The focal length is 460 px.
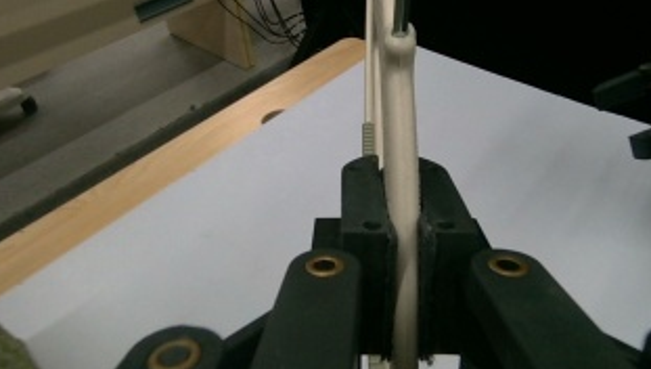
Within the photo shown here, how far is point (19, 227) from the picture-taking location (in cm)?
131.3

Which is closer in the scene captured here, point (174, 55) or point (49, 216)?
point (49, 216)

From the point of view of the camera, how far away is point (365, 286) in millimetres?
79

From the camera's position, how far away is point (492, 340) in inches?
2.38

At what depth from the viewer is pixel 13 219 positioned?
4.390ft

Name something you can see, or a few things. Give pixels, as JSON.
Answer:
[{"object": "hanger", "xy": [400, 114]}]

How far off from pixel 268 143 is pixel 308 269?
502 millimetres

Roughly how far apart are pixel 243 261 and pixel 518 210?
279 millimetres

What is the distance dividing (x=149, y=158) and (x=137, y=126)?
112.0 cm

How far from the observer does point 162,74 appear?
184.8 centimetres

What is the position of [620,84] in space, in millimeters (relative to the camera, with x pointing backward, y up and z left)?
(-386, 88, -261)

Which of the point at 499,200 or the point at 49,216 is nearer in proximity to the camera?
the point at 499,200

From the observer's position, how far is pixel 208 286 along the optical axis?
42.4cm

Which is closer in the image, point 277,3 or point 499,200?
point 499,200

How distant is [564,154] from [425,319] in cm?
50.0

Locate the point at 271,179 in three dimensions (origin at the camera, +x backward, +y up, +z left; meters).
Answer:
(-0.519, 0.006, 0.061)

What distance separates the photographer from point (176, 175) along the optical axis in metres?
0.559

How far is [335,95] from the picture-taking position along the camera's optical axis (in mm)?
626
